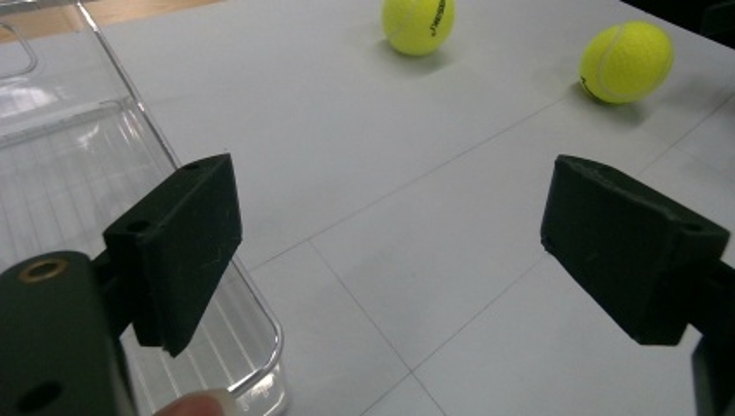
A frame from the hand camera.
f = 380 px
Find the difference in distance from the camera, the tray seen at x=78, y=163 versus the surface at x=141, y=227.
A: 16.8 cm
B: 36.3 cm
A: 16.8 cm
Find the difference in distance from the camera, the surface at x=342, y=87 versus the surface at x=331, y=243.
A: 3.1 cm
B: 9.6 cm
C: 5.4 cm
B: 9.6 cm
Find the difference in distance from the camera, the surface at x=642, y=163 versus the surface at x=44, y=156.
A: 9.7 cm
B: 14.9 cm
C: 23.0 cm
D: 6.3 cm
D: 6.3 cm
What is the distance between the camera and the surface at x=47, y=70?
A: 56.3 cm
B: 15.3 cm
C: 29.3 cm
C: 29.3 cm
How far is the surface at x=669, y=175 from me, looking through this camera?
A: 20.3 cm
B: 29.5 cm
B: 29.5 cm
